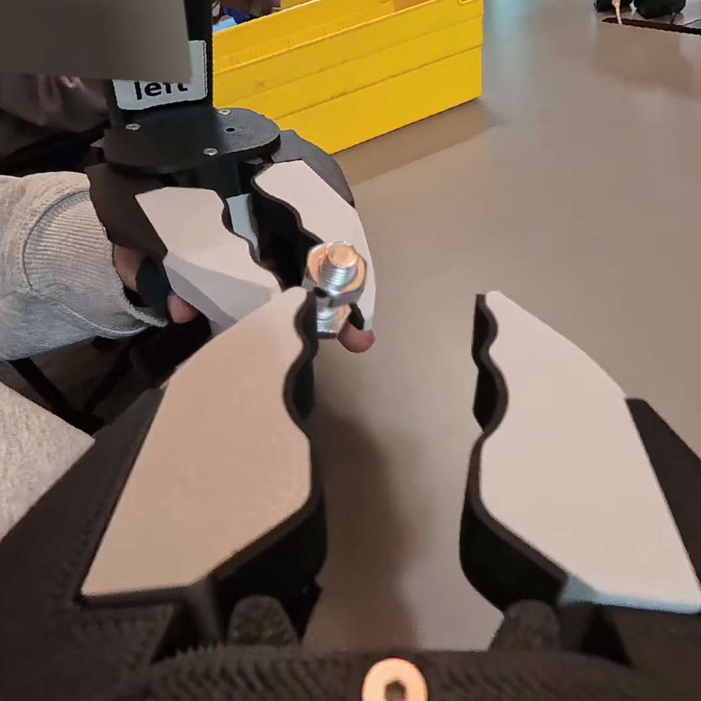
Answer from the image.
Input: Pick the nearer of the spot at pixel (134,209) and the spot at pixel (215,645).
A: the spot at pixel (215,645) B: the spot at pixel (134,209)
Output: A
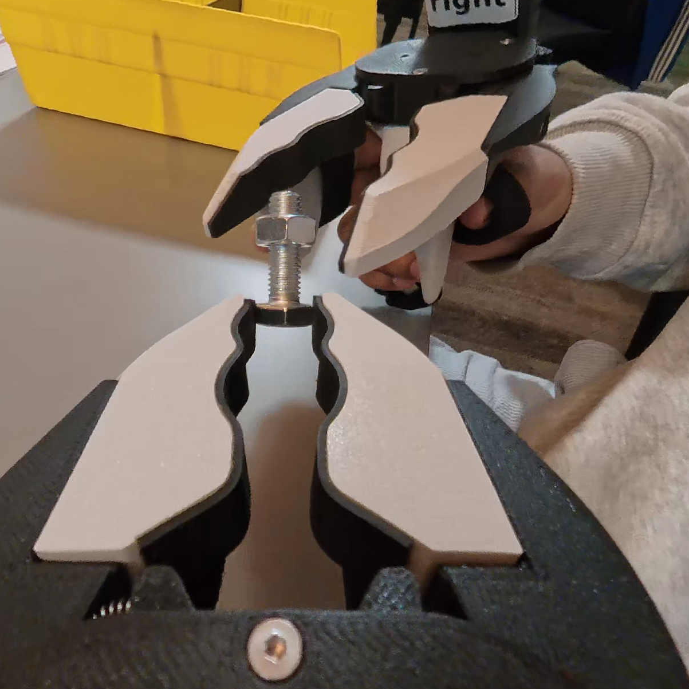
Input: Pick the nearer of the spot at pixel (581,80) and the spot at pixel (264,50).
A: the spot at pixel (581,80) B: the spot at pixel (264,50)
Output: B
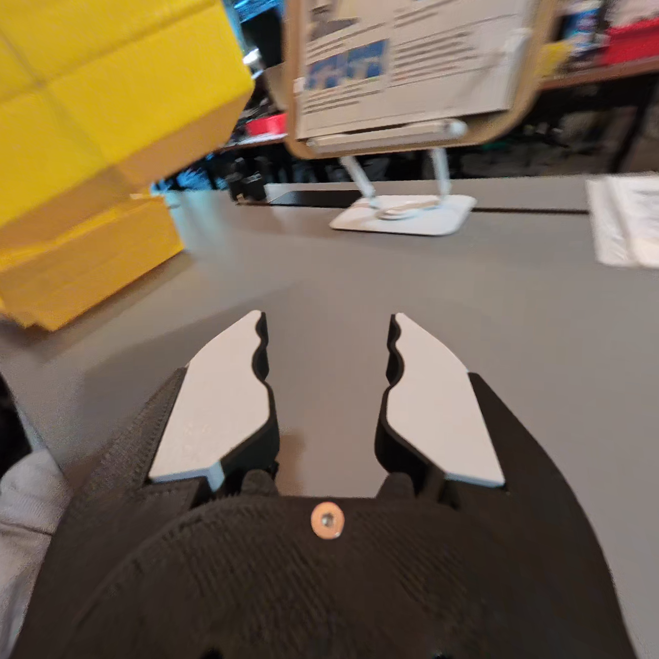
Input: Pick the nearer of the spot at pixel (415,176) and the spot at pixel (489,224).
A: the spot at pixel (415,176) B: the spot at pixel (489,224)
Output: B
